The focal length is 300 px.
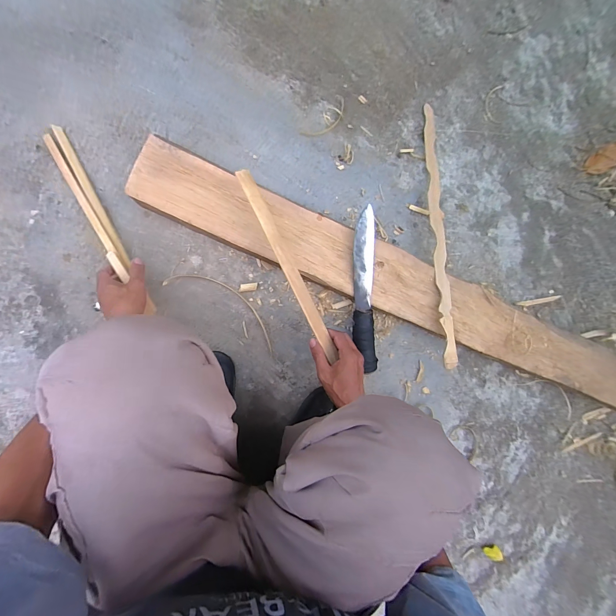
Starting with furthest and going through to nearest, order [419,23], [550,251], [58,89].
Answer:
1. [550,251]
2. [419,23]
3. [58,89]

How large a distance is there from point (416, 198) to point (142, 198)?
52.4 cm

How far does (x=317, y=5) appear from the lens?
23.20 inches

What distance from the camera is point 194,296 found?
574 millimetres

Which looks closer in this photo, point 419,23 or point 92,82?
point 92,82

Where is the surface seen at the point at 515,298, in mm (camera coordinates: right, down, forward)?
(454, -21, 657)

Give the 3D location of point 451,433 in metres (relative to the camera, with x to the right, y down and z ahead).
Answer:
(0.315, 0.276, 0.658)

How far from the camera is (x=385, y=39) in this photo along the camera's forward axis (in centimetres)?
60.3

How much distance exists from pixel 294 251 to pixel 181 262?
22.1cm

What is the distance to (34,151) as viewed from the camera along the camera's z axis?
537mm

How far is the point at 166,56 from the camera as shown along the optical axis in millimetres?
560

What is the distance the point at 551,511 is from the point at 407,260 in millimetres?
674

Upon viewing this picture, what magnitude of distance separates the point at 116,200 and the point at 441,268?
62.8cm

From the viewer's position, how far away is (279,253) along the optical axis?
0.477m

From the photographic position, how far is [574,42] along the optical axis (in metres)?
0.650

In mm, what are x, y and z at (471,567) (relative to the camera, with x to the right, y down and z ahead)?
(363, 576, 666)

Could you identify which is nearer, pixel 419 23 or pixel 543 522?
pixel 419 23

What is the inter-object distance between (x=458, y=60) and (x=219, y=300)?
27.46 inches

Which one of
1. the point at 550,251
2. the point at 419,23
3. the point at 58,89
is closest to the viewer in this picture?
the point at 58,89

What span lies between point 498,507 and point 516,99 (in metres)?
0.891

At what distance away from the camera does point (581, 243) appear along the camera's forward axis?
662 millimetres

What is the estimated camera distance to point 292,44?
58.7 cm
